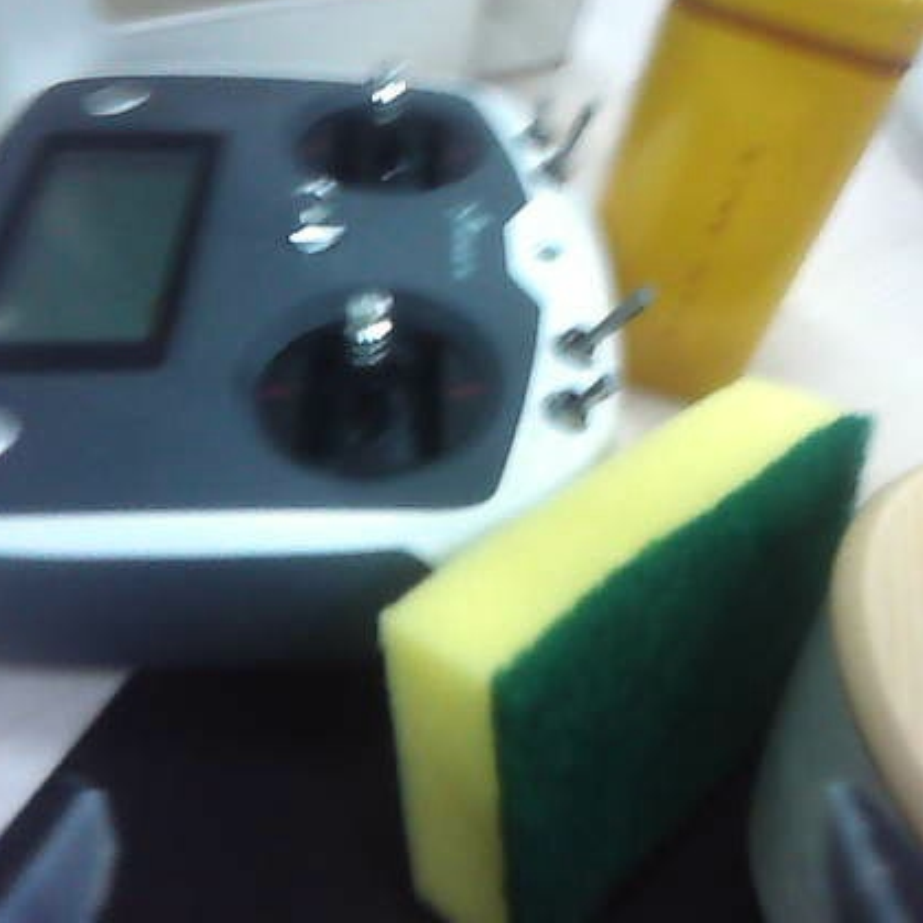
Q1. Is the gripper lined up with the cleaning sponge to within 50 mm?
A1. Yep.

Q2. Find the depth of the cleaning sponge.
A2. About 155 mm.

